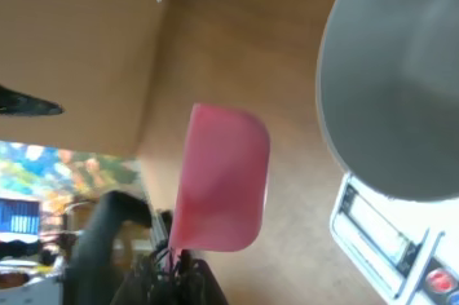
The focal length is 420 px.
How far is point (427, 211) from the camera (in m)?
0.215
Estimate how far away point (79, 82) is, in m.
0.967
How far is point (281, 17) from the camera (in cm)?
43.4
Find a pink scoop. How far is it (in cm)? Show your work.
Location: (221, 197)
Edge pixels: (212, 249), (235, 110)
Size in pixels = sqrt((235 - 212)^2 + (249 - 110)^2) = 141 px
Physical size ≈ 3.6 cm
Depth = focal length * physical size / size in pixels = 420 * 3.6 / 141 = 10.7 cm
